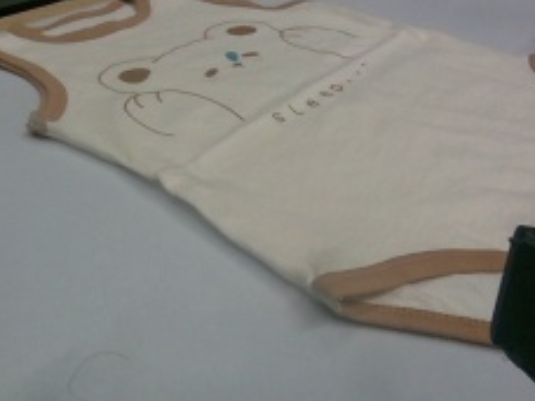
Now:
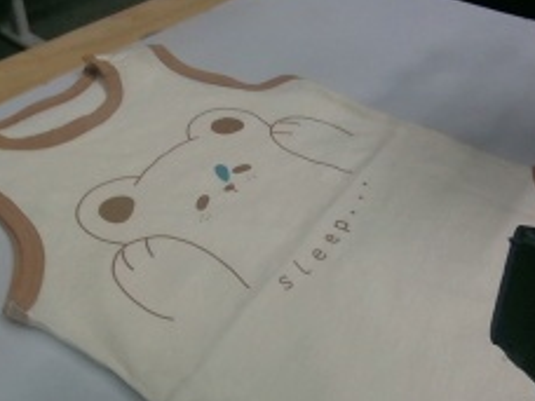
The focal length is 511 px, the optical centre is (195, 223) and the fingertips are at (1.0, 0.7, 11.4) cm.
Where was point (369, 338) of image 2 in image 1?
[351, 151]
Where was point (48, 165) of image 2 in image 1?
[78, 50]
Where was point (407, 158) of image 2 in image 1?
[406, 50]
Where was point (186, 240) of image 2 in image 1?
[193, 93]
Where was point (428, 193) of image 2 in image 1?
[423, 70]
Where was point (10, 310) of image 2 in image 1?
[34, 123]
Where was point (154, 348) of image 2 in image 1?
[153, 148]
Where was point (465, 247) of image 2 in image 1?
[453, 102]
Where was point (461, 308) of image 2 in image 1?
[442, 136]
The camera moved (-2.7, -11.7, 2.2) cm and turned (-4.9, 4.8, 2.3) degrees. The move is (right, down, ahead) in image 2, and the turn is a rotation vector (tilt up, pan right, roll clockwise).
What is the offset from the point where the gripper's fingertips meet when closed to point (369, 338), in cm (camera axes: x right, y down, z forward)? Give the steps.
In image 1: (351, 151)
Lens distortion: small
With the camera's turn undone = (351, 151) rotated by (4.9, -4.8, -2.3) degrees = (304, 102)
Shift in y = 102 − 338 = -236 px
Pixels from centre = 102 − 223 = -121 px
Depth = (focal length × move down − pixels from centre × move ahead) ÷ shift = (511 × (-11.7) − (-121) × 2.2) ÷ (-236) = (-5978.7 − (-266.2)) ÷ (-236) = -5712.5 ÷ (-236) = 24.2 cm
Right of the camera = (x − centre x) × depth ÷ focal length = (369 − 195) × 24.2 ÷ 511 = 8.2 cm
Down from the camera = (y − centre y) × depth ÷ focal length = (338 − 223) × 24.2 ÷ 511 = 5.4 cm
Offset = (right, down, depth) − fingertips = (8.2, 5.4, 24.2) − (1.0, 0.7, 11.4) = (7.2, 4.7, 12.8) cm
Between the fingers? no
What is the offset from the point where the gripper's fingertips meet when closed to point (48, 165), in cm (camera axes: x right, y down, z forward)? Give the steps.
In image 1: (78, 50)
Lens distortion: small
With the camera's turn undone = (78, 50) rotated by (4.9, -4.8, -2.3) degrees = (19, 1)
Shift in y = 1 − 165 = -164 px
Pixels from centre = 1 − 223 = -222 px
Depth = (focal length × move down − pixels from centre × move ahead) ÷ shift = (511 × (-11.7) − (-222) × 2.2) ÷ (-164) = (-5978.7 − (-488.4)) ÷ (-164) = -5490.3 ÷ (-164) = 33.5 cm
Right of the camera = (x − centre x) × depth ÷ focal length = (48 − 195) × 33.5 ÷ 511 = -9.6 cm
Down from the camera = (y − centre y) × depth ÷ focal length = (165 − 223) × 33.5 ÷ 511 = -3.8 cm
Offset = (right, down, depth) − fingertips = (-9.6, -3.8, 33.5) − (1.0, 0.7, 11.4) = (-10.6, -4.5, 22.1) cm
Between the fingers? no
